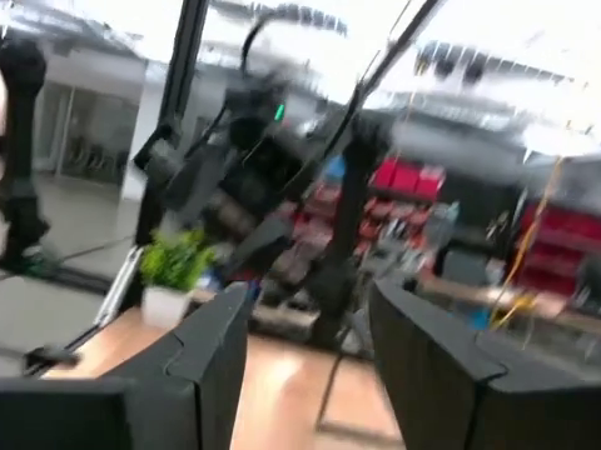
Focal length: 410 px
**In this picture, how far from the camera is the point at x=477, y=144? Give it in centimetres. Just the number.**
435

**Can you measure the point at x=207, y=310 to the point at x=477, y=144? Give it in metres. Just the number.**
4.72

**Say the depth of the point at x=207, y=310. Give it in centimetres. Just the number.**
8

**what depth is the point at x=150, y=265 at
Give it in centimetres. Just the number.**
64

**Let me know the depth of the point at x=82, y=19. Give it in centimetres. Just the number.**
409

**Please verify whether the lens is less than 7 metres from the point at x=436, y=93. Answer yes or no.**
yes

